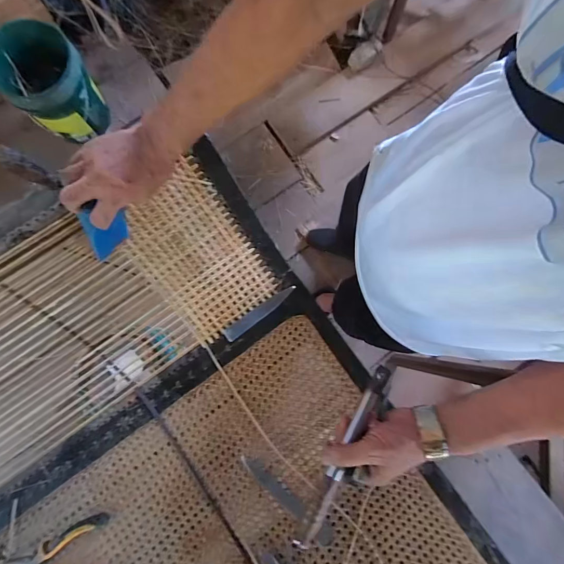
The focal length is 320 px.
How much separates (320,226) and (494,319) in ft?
3.60

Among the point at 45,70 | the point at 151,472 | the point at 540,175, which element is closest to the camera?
the point at 540,175

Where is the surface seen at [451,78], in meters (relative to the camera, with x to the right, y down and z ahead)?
(0.756, -0.908, 1.431)

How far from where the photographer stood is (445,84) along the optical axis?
4.717 feet

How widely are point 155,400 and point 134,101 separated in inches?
54.32

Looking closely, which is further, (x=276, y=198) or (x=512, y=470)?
(x=276, y=198)

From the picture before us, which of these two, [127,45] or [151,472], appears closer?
[151,472]

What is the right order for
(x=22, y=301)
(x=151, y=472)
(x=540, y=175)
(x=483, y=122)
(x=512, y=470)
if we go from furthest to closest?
(x=512, y=470) > (x=151, y=472) > (x=22, y=301) > (x=483, y=122) > (x=540, y=175)

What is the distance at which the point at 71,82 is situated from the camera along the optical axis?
3.570ft

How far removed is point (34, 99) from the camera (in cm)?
107.9

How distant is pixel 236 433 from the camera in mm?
530

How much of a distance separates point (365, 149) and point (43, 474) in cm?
145.3

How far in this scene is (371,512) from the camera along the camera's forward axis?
0.51 meters

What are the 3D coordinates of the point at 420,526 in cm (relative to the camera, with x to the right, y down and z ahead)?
(21.6, 38.2, 50.8)

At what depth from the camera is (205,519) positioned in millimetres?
508

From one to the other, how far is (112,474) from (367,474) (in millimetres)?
403

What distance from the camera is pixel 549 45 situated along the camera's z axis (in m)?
0.17

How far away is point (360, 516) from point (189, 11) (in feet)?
6.43

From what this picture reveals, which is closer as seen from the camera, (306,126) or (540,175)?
(540,175)

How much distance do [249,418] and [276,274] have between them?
9.61 inches

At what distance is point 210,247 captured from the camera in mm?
534

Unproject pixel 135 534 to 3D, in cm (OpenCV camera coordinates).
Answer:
(-22.8, 39.2, 50.7)

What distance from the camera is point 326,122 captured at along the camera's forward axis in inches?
55.46
